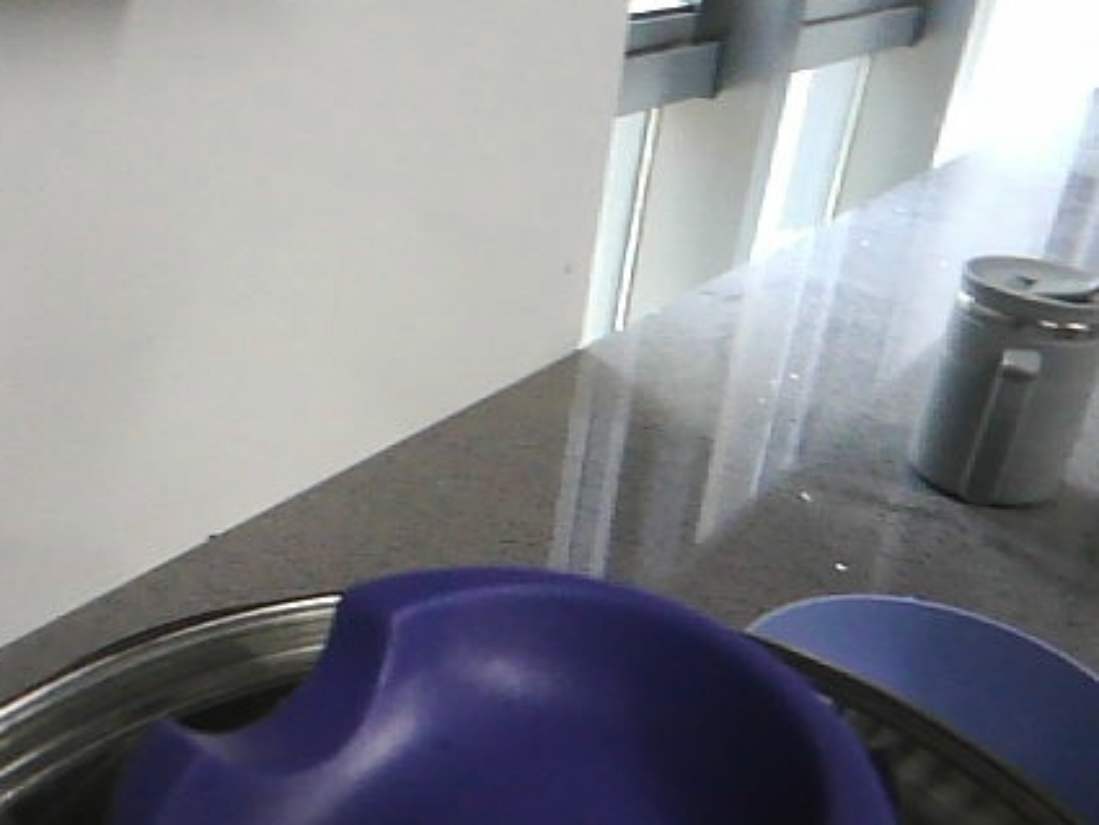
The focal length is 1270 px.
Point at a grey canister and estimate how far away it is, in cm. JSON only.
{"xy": [1030, 327], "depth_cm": 69.2}
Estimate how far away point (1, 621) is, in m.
0.527
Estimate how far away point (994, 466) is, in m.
0.720
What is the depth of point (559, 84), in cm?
74.6
